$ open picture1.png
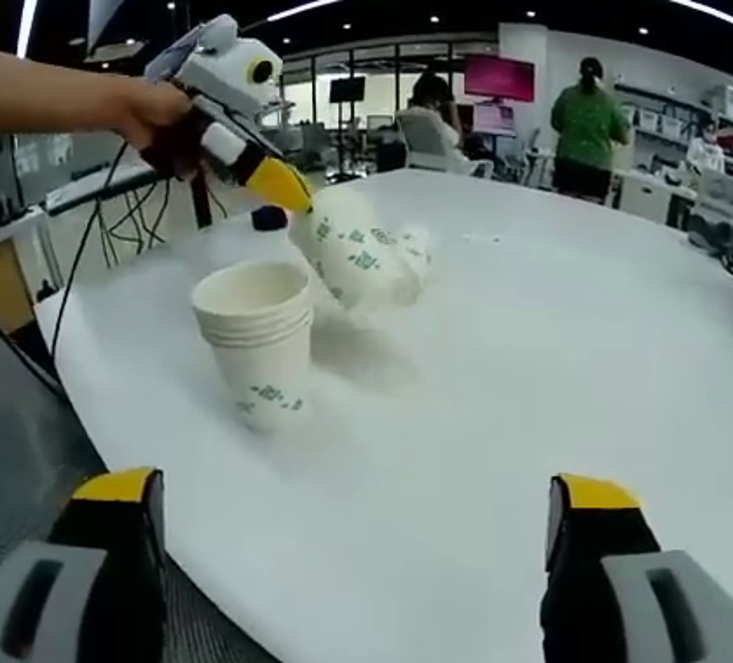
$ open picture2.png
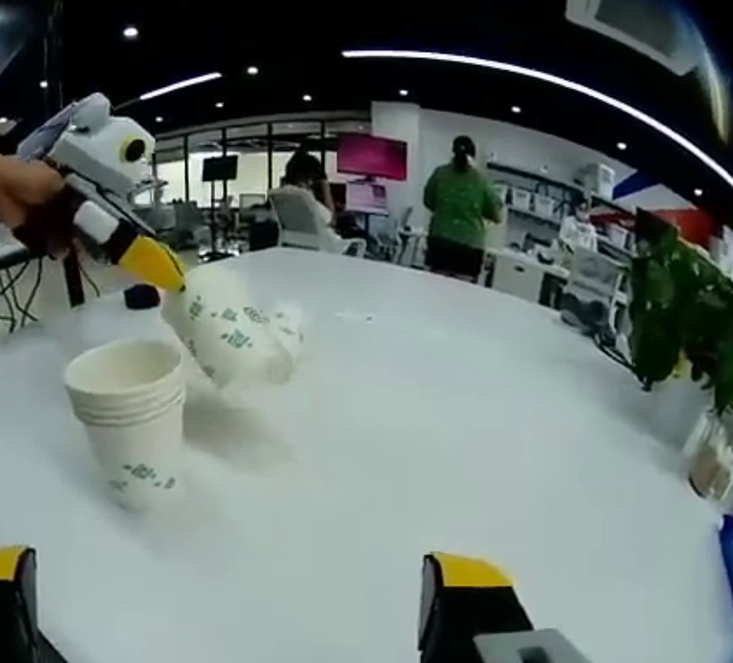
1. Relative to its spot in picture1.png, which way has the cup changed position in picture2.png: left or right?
Left.
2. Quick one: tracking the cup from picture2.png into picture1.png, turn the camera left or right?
Right.
